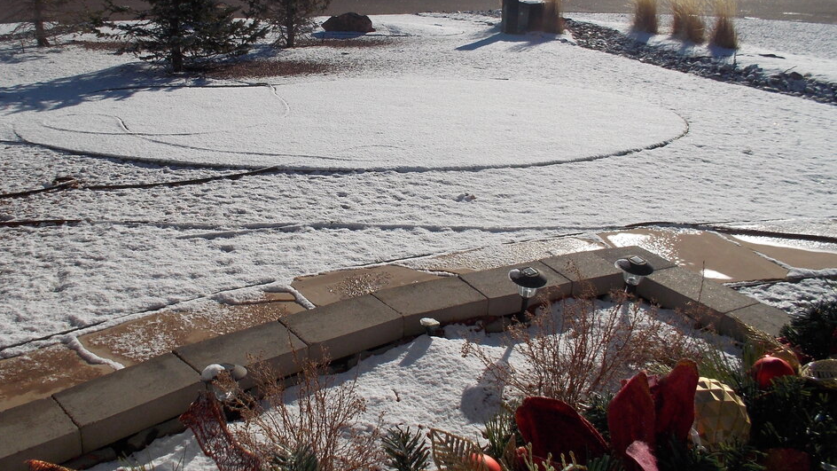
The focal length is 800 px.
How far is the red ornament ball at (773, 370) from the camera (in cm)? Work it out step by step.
Edges: (752, 379), (790, 363)
True size: about 6.3 cm
Size in the image = sqrt((790 - 752)^2 + (379 - 363)^2) = 41 px
Distance = focal length * true size / size in the image = 800 * 6.3 / 41 = 122.9 cm
